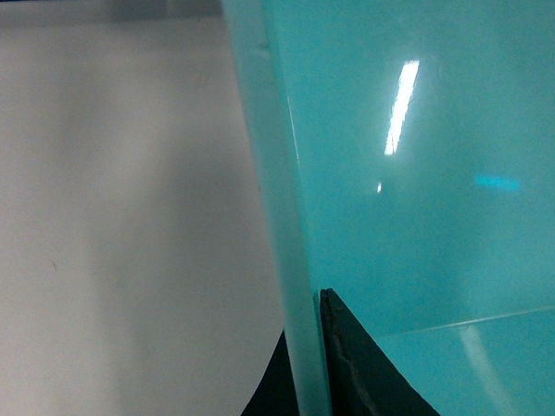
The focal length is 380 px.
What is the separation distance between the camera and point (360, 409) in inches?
2.59

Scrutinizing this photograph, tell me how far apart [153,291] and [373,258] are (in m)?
0.146

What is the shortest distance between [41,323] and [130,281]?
5.6cm

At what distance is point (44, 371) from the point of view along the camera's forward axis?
21.4 centimetres

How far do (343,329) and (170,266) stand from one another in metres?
0.181

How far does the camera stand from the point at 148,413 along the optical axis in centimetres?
20.8

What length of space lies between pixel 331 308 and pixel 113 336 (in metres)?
0.183

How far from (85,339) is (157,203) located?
95 mm

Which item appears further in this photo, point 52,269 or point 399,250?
point 52,269

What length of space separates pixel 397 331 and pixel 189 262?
137 mm

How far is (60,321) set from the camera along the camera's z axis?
0.736ft

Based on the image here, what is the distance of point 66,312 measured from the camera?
22.6 cm

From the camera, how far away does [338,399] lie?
77 millimetres

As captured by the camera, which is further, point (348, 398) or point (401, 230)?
point (401, 230)

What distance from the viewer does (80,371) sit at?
0.705ft

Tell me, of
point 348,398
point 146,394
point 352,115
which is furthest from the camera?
point 146,394

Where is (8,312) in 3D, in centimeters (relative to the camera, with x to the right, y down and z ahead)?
(-16.2, 6.3, 22.4)

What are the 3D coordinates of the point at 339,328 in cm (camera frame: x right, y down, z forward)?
(1.3, 2.6, 8.0)

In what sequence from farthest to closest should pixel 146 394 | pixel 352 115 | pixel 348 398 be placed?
pixel 146 394 → pixel 352 115 → pixel 348 398

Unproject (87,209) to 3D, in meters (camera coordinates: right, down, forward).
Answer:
(-0.128, 0.001, 0.253)

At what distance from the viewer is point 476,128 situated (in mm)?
154

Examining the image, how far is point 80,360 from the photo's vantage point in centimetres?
21.7
